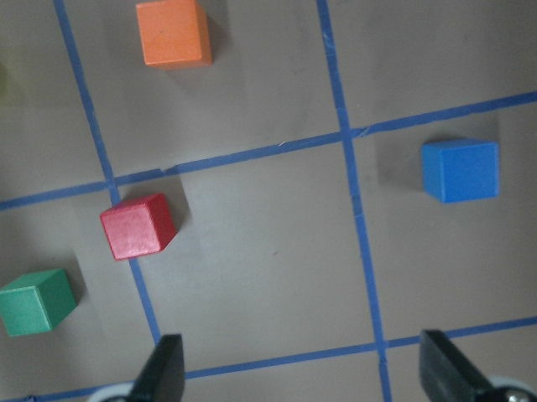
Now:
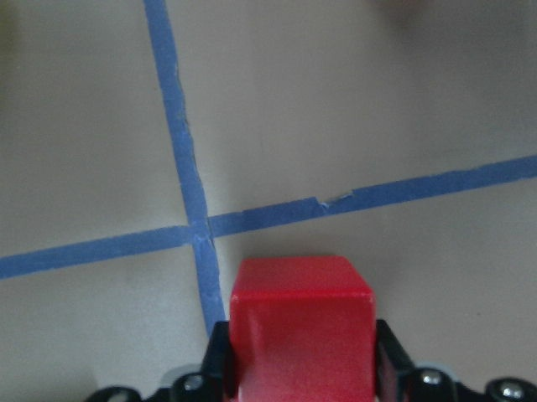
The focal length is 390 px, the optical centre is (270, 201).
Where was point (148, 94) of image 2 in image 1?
[83, 123]
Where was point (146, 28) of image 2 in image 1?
[80, 95]
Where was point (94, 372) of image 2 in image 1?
[71, 245]
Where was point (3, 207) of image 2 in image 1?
[26, 173]
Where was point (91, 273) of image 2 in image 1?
[66, 202]
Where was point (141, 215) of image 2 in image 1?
[85, 176]
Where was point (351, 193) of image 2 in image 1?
[174, 166]
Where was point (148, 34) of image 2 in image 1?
[81, 97]
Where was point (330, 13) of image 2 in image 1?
[159, 87]
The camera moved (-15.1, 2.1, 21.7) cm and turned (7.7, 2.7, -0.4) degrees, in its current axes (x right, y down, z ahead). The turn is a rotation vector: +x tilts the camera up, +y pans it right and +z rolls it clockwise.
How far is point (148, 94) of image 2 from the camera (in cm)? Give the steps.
Same point in image 1: (83, 123)
Lens distortion: small
With the camera's turn undone = (83, 123) rotated by (-7.7, -2.7, 0.4) degrees = (64, 174)
Disparity in x = 64 - 148 = -84 px
Pixels from centre = 64 - 270 = -206 px
Depth = (focal length * move right - pixels from centre * move ahead) / disparity = (390 * (-15.1) - (-206) * 21.7) / (-84) = (-5889 - (-4470.2)) / (-84) = -1418.8 / (-84) = 16.9 cm
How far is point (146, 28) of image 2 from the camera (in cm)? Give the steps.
Same point in image 1: (80, 95)
Lens distortion: small
With the camera's turn undone = (80, 95) rotated by (-7.7, -2.7, 0.4) degrees = (63, 146)
Disparity in y = 146 - 28 = 118 px
Pixels from centre = 146 - 201 = -55 px
Depth = (focal length * move down - pixels from centre * move ahead) / disparity = (390 * 2.1 - (-55) * 21.7) / 118 = (819 - (-1193.5)) / 118 = 2012.5 / 118 = 17.1 cm
